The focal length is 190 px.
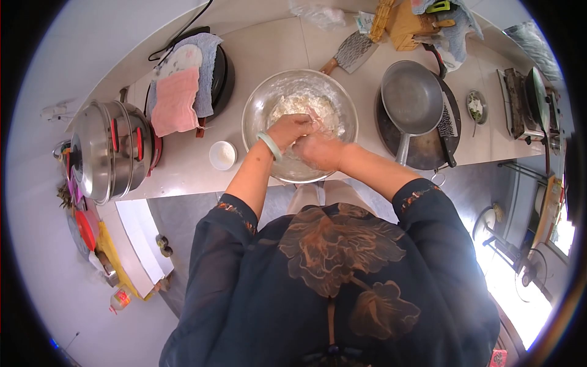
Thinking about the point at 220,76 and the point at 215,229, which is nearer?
the point at 215,229

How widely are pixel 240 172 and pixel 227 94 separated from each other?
31.1 centimetres

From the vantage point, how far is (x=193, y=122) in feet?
1.388

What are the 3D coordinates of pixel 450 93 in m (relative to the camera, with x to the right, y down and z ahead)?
(0.525, -0.283, 0.405)

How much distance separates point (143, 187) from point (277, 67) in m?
0.764

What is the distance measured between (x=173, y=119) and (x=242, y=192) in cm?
31.2

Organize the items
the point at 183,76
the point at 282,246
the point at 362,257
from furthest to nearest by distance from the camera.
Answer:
the point at 183,76
the point at 282,246
the point at 362,257

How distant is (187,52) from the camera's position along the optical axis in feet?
1.288

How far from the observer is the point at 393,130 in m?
0.471

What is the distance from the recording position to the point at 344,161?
1.156ft

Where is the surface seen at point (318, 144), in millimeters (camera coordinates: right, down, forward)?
(54, -69, 370)

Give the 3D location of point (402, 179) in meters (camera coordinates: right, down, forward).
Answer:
(0.185, 0.000, 0.274)

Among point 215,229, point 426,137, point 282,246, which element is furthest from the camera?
point 426,137

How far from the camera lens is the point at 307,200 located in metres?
0.785

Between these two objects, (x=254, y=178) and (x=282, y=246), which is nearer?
(x=282, y=246)

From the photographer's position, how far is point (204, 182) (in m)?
0.632

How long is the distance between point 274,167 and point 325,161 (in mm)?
215

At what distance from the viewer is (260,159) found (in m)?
0.349

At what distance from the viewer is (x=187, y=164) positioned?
0.614 meters

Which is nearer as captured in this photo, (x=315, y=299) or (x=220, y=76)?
(x=315, y=299)

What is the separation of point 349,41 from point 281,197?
103.8 centimetres

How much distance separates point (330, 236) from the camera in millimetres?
241

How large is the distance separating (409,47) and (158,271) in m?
2.177
